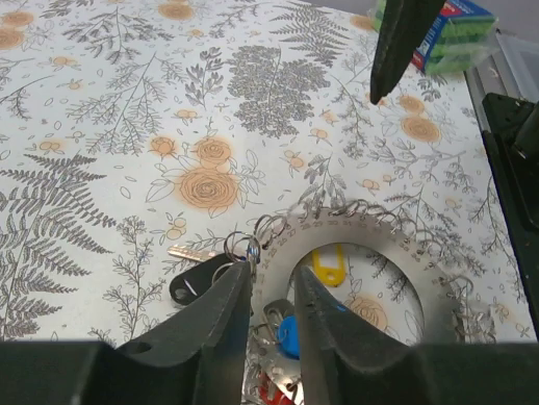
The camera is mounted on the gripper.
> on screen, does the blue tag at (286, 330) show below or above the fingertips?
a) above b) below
b
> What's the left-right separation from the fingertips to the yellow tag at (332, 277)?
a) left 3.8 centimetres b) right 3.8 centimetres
b
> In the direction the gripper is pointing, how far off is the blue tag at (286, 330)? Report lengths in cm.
2.0 centimetres
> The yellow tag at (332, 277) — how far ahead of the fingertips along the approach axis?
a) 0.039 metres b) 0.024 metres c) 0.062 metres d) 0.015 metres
c
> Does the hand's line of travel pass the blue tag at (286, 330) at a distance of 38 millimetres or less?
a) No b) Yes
a
